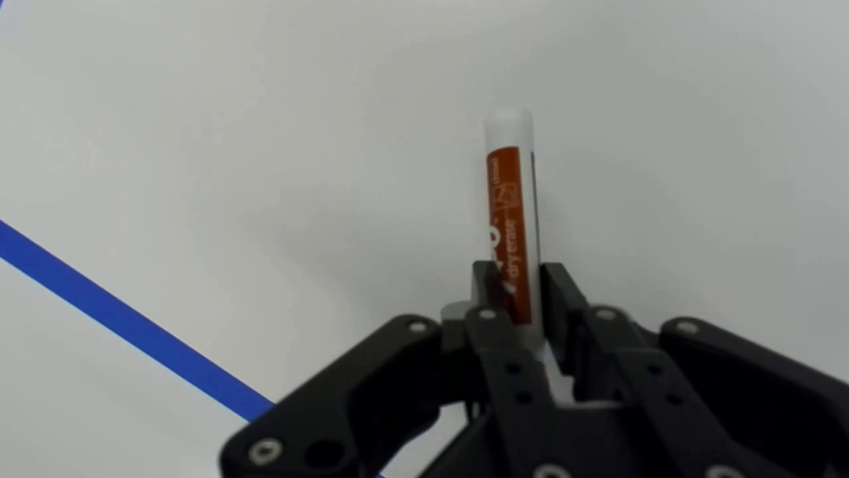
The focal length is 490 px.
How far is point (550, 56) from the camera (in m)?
0.239
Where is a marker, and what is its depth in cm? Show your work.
Position in the image: (522, 244)
Endpoints: (489, 231), (537, 229)
Size in the image = √((537 − 489)² + (231 − 229)²) = 48 px
Actual size ≈ 1.7 cm
Distance from the camera = focal length × actual size ÷ size in the image = 490 × 1.7 ÷ 48 = 17.4 cm
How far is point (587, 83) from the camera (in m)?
0.241
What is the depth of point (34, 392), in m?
0.330
